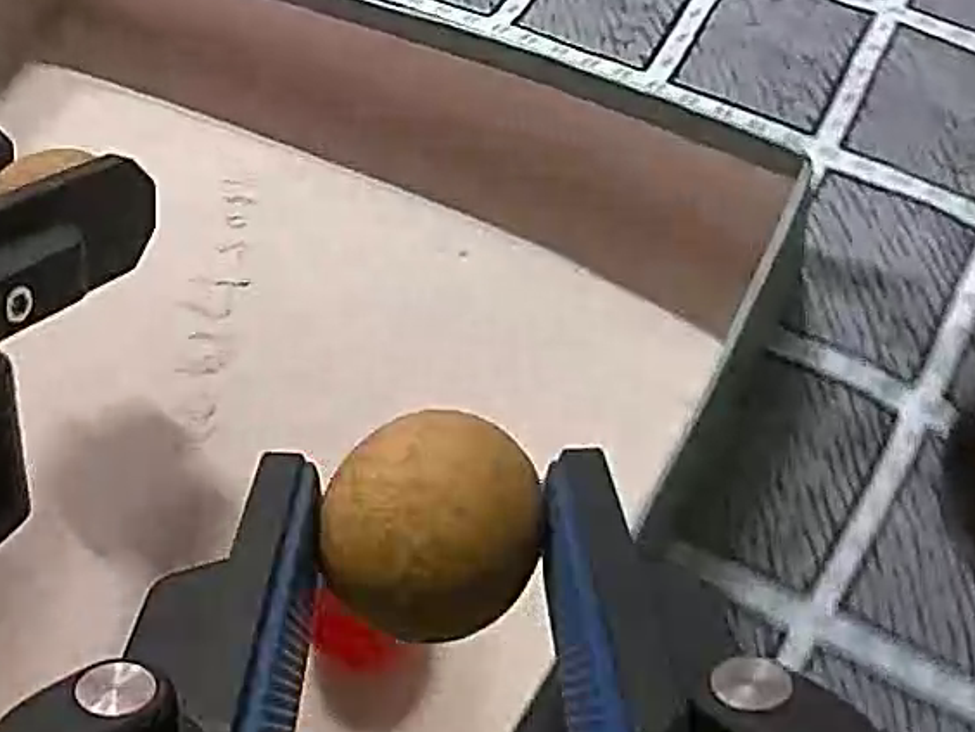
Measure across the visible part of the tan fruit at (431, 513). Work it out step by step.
Real size ≈ 2.6 cm
Endpoints: (431, 410), (431, 642)
Size in pixels = 642 − 410 = 232 px
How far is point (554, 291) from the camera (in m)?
0.195
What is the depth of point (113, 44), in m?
0.253
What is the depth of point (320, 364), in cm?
19.8
